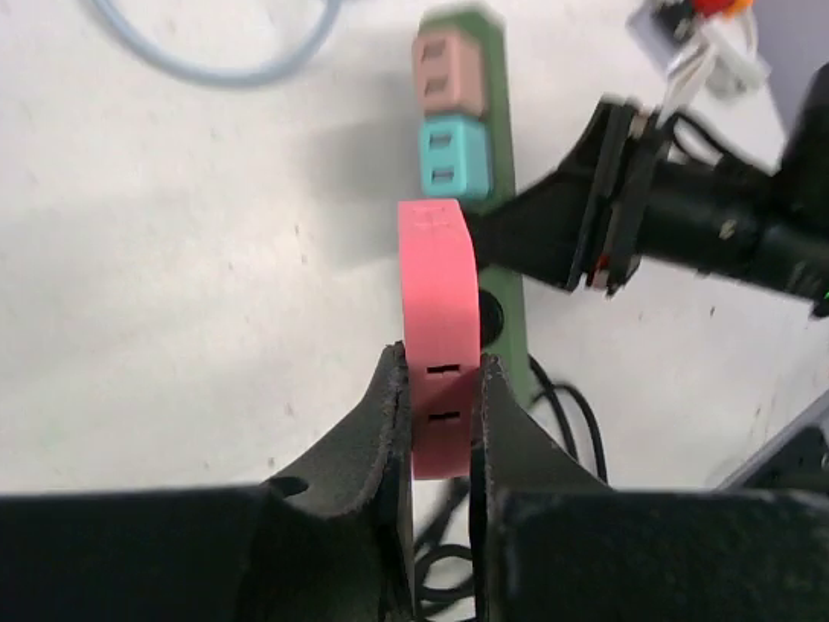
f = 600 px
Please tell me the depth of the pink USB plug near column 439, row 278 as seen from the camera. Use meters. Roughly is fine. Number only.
0.13
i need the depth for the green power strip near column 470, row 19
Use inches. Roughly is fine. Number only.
12
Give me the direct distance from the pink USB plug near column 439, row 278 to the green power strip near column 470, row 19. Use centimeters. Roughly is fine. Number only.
23
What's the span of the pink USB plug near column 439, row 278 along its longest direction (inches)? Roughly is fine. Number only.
3
